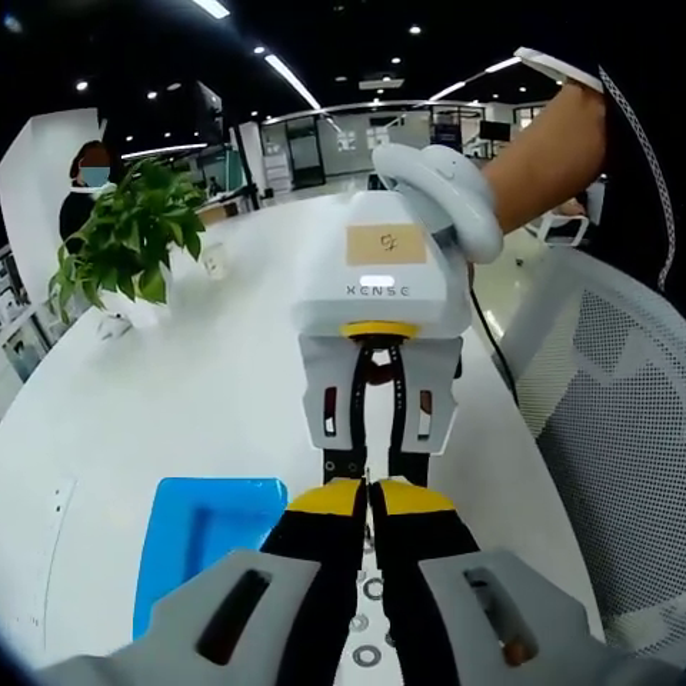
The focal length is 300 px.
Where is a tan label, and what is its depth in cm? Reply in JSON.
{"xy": [372, 243], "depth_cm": 9.2}
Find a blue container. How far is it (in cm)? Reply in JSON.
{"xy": [205, 518], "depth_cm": 21.6}
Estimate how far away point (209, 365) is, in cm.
40.7
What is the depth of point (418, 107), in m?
4.61
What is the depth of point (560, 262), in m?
0.26
